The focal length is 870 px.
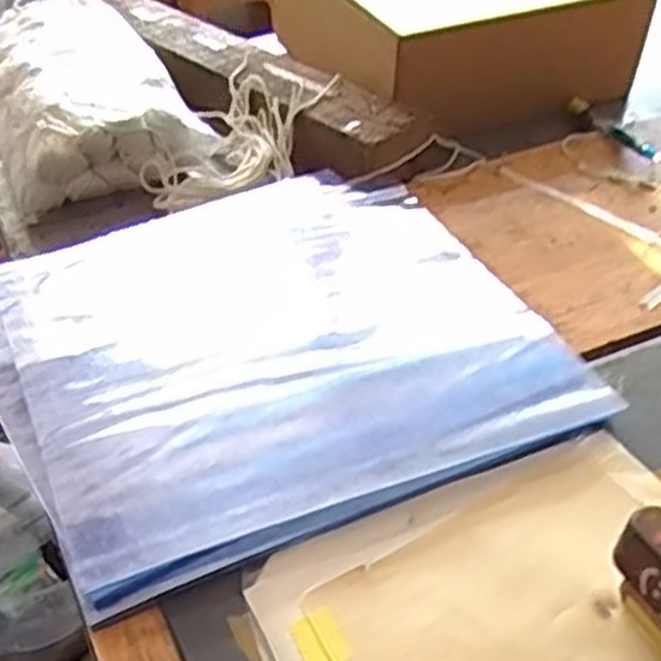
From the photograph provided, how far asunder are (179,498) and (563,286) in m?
0.32

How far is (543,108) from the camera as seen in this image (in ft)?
2.69

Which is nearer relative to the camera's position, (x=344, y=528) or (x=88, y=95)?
(x=344, y=528)

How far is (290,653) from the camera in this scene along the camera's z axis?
0.38m

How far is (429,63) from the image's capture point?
735 millimetres

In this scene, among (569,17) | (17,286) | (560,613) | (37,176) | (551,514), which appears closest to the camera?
(560,613)

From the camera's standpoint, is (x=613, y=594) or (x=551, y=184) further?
(x=551, y=184)

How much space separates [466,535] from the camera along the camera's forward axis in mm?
435

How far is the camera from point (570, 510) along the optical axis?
451mm

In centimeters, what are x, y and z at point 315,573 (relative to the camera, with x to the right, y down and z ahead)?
(-0.7, 11.8, 41.5)

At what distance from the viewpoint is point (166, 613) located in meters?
0.40

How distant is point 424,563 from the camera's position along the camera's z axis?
1.383ft

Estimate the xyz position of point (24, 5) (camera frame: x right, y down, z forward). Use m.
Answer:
(-0.296, -0.313, 0.836)

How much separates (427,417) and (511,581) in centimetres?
10.2

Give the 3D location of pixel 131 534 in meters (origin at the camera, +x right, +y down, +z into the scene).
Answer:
(-0.098, 0.100, 0.417)

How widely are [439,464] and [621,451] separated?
0.11 meters

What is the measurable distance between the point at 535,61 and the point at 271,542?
53.5 centimetres

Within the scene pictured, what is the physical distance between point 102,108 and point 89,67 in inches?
2.20

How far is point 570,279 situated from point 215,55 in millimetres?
413

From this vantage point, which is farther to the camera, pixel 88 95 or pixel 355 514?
pixel 88 95

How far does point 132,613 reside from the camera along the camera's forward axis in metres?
0.40

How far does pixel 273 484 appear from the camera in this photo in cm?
44.1

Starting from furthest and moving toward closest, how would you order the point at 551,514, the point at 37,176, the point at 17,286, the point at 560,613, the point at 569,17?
the point at 569,17, the point at 37,176, the point at 17,286, the point at 551,514, the point at 560,613
